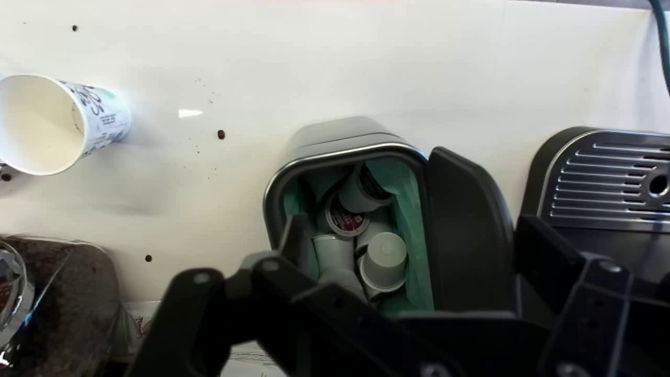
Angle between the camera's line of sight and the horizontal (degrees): 75
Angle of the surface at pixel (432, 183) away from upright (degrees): 17
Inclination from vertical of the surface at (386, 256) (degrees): 48
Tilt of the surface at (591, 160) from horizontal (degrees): 5
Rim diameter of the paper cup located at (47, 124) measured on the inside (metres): 0.078
